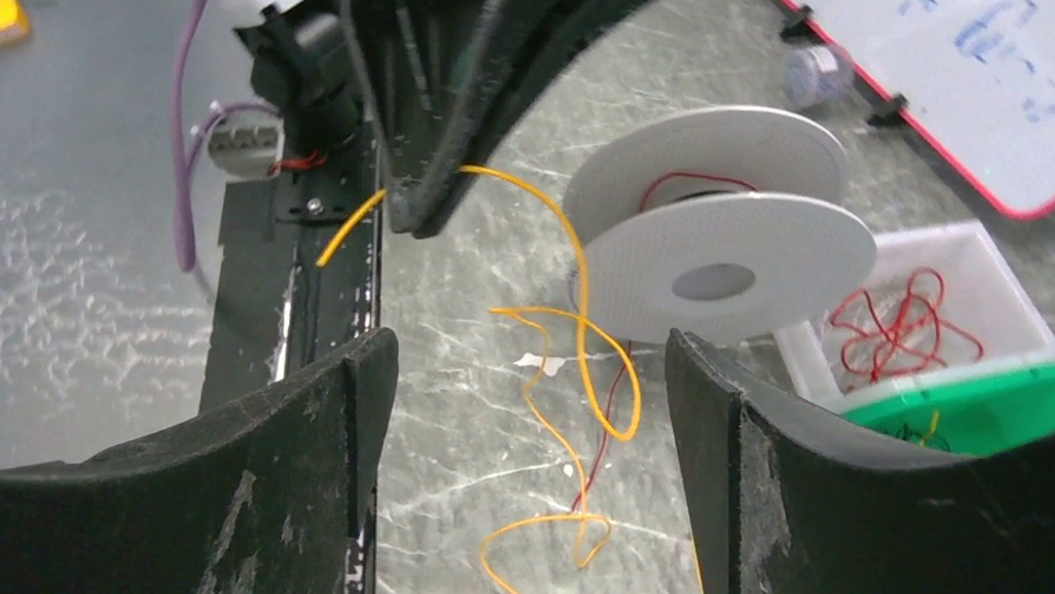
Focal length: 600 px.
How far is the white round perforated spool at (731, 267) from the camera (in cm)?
37.5
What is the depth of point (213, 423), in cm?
9.3
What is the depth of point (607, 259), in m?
0.367
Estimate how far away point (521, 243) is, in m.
0.523
